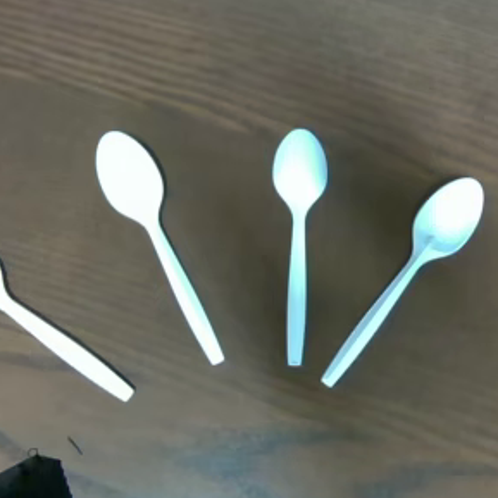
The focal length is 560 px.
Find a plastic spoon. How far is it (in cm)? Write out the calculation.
Pixel: (130, 174)
Endpoints: (107, 133), (221, 361)
Size in pixels = √((221 - 107)² + (361 - 133)²) = 255 px
Actual size ≈ 16.9 cm
Depth = focal length · actual size / size in pixels = 560 · 16.9 / 255 = 37.1 cm
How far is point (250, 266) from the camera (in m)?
0.37
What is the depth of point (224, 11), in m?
0.42
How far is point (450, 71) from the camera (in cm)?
42.1
